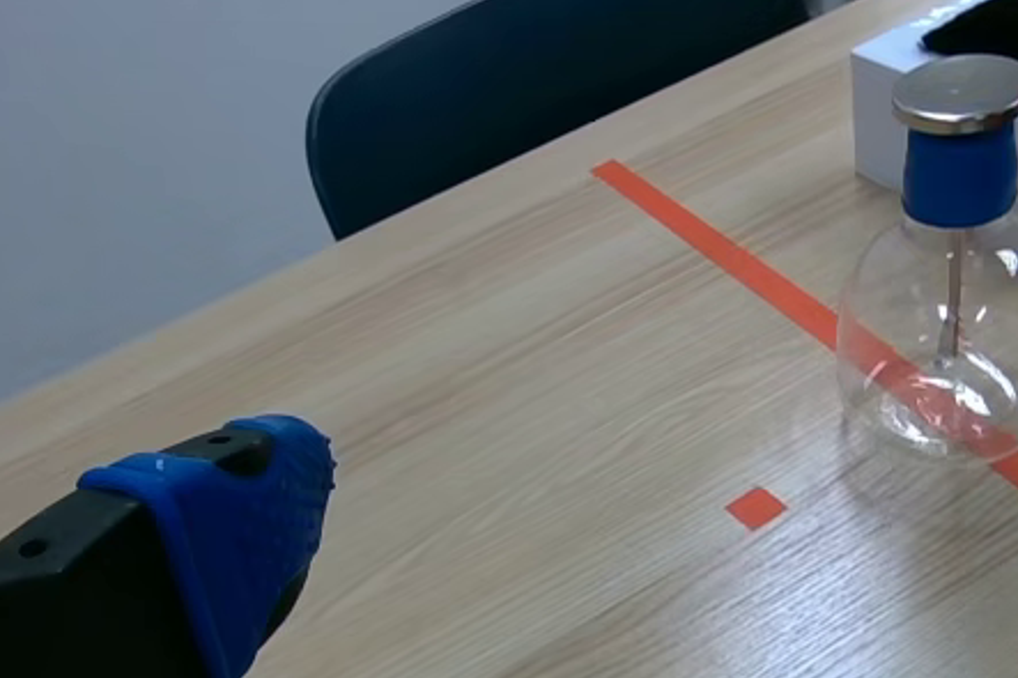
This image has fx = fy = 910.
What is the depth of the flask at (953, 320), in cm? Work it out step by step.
Actual size ≈ 15.8 cm
Edges: (953, 58), (953, 463)
Apparent size = 463 − 58 = 405 px
Distance from the camera = focal length × actual size ÷ apparent size = 910 × 15.8 ÷ 405 = 35.5 cm
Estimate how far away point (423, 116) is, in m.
0.687
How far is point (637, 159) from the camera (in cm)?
63.0
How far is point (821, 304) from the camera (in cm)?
48.5
